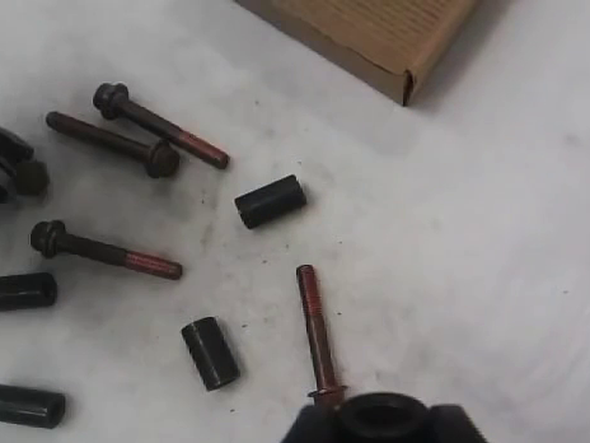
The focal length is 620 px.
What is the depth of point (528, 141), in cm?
33.8
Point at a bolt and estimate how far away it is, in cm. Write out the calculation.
Pixel: (50, 238)
Endpoints: (31, 235), (158, 257)
Apparent size = sqrt((158 - 31)^2 + (257 - 235)^2) = 129 px
True size ≈ 6.2 cm
Depth = focal length * true size / apparent size = 620 * 6.2 / 129 = 29.8 cm
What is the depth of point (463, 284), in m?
0.33
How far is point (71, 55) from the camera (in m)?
0.34
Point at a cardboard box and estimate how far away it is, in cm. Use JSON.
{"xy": [389, 43], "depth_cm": 30.9}
